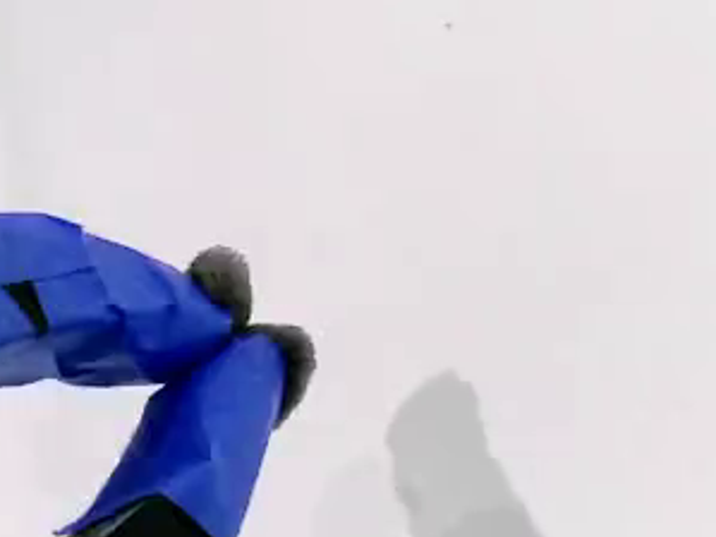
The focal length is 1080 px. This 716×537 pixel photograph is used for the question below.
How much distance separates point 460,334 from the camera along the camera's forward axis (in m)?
0.16

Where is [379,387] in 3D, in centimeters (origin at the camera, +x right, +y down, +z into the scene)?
(0.3, 1.9, 17.3)

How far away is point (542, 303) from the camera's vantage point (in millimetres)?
146

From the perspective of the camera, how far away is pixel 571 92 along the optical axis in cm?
14.7

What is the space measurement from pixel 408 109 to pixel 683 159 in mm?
59

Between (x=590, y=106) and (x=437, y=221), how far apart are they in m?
0.03

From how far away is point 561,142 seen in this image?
5.80 inches

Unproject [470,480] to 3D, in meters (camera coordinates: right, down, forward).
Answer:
(0.016, 0.030, 0.153)

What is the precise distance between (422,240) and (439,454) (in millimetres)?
33

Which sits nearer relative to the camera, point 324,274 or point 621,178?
point 621,178

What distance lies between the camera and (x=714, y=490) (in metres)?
0.12

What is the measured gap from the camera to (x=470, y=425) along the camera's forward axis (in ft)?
0.51

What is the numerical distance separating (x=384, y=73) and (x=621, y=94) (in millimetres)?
56

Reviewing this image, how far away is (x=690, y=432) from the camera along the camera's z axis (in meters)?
0.12

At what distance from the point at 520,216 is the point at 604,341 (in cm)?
2.4

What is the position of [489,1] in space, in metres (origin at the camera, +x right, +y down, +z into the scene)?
(0.020, -0.041, 0.165)

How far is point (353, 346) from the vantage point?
0.18m

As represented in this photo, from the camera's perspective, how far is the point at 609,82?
0.14 meters

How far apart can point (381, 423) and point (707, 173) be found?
68 mm
